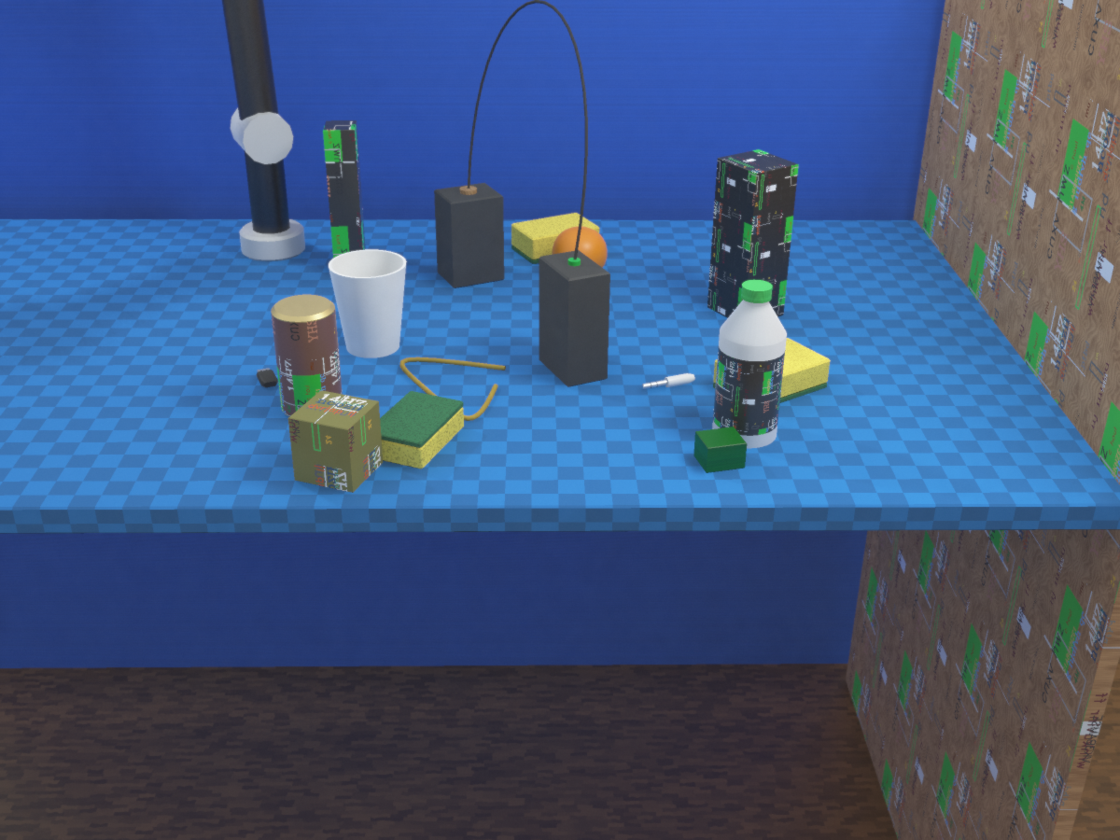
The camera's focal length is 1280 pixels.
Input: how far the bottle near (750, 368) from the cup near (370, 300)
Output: About 1.5 ft.
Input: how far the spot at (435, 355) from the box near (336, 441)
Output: About 1.0 ft.
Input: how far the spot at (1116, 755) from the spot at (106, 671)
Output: About 6.0 ft.
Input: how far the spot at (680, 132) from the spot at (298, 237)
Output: About 2.0 ft.
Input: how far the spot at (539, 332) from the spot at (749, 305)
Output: About 1.0 ft.
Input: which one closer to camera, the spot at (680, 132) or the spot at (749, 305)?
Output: The spot at (749, 305).
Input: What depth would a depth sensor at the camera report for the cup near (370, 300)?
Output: About 4.8 ft.
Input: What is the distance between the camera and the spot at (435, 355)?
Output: About 5.0 ft.
